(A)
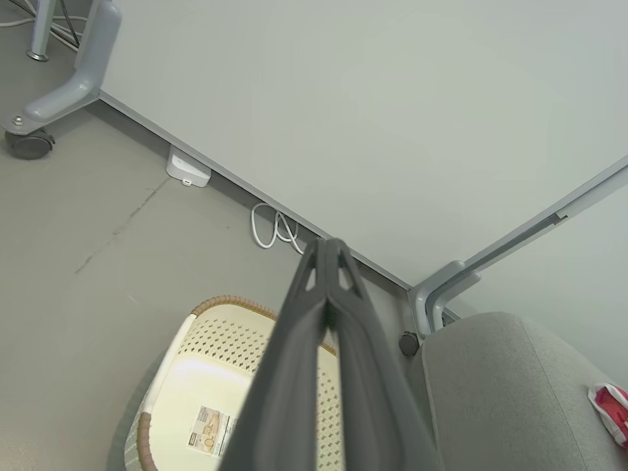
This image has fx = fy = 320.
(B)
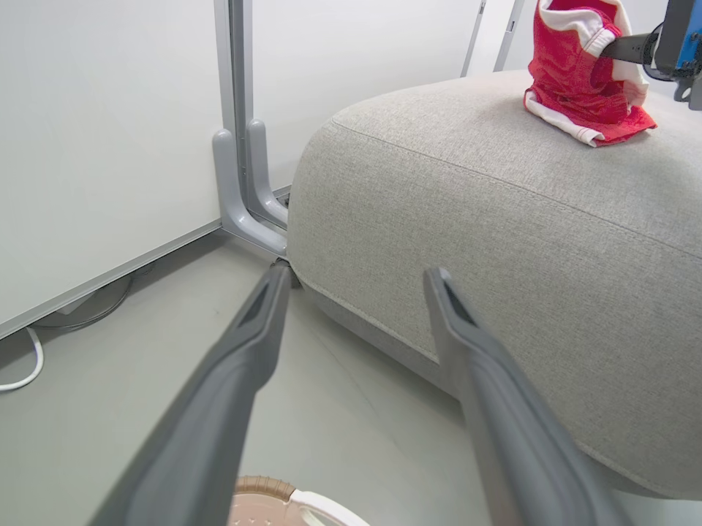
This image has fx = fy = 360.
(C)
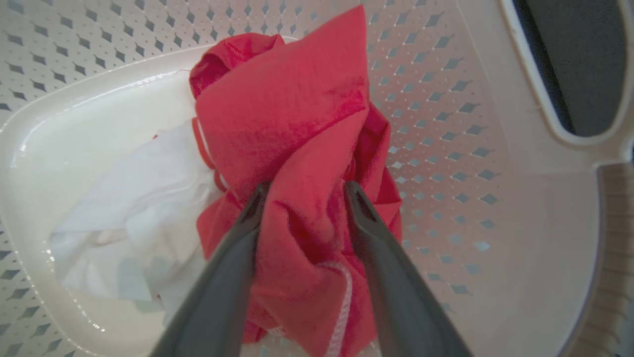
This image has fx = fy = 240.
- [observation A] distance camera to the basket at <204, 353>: 51.5 cm
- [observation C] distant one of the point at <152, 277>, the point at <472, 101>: the point at <152, 277>
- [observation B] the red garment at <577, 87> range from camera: 34.0 cm
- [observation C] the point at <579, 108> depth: 24.0 cm
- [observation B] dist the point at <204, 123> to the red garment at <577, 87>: 50.4 cm
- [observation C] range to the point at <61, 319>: 14.7 cm
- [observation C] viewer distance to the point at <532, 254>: 10.0 cm
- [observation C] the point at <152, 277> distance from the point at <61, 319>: 6.2 cm
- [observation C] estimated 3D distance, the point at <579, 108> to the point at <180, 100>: 38.2 cm
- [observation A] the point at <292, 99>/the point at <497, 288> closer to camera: the point at <292, 99>
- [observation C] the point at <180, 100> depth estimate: 17.6 cm
